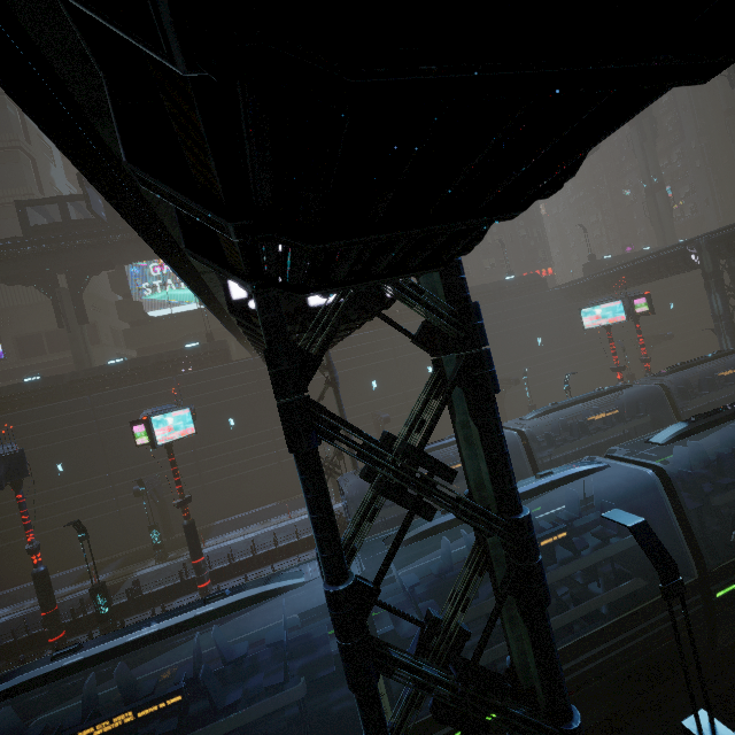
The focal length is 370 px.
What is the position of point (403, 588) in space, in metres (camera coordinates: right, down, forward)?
(0.89, 5.42, 9.01)

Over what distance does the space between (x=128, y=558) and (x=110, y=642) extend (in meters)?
23.6

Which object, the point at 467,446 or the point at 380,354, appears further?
the point at 380,354

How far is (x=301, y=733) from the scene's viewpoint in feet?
27.3

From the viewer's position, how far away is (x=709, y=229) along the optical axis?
57875 mm

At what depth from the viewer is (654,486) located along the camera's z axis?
938cm

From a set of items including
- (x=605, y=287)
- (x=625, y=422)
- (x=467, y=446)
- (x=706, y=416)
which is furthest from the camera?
(x=605, y=287)

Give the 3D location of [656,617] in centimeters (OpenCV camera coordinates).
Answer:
(682, 590, 868)

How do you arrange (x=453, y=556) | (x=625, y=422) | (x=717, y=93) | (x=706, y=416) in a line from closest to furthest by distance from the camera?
(x=453, y=556), (x=706, y=416), (x=625, y=422), (x=717, y=93)

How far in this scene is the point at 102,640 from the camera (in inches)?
283

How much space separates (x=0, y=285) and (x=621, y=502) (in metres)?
55.9

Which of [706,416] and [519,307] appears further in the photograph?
[519,307]

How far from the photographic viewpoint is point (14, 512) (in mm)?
26125

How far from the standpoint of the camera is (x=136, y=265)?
37938mm

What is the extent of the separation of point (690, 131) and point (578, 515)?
250 feet

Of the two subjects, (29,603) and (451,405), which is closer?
(451,405)

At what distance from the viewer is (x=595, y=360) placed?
38156mm

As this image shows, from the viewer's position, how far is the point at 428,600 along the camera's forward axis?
911cm

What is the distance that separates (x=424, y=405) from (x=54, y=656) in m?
8.42

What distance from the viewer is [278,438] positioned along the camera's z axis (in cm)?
3048

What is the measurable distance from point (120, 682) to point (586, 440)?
1785 centimetres

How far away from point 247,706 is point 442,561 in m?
5.26

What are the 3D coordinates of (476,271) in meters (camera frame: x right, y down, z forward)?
(14.08, -12.44, 47.69)
